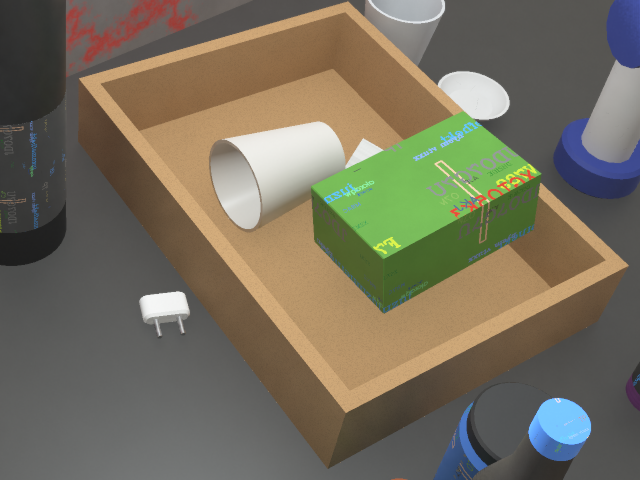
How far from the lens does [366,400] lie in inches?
30.79

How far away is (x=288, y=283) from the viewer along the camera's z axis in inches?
37.03

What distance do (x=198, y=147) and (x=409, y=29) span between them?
0.243 m

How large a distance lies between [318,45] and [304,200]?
0.219 m

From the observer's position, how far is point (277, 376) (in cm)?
84.2

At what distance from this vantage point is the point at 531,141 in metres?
1.131

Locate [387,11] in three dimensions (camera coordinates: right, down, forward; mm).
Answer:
(71, -241, 1160)

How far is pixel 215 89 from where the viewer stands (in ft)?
3.491

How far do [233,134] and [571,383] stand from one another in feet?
1.288

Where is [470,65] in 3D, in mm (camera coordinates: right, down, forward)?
(165, -191, 1203)

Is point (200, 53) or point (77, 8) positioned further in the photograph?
point (77, 8)

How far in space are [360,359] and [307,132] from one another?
8.17 inches

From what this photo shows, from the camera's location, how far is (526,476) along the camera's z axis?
62.3 cm

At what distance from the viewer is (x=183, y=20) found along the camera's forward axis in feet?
5.056

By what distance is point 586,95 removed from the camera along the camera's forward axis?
120.1 centimetres

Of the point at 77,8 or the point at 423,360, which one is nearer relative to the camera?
the point at 423,360

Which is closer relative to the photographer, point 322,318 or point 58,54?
point 58,54
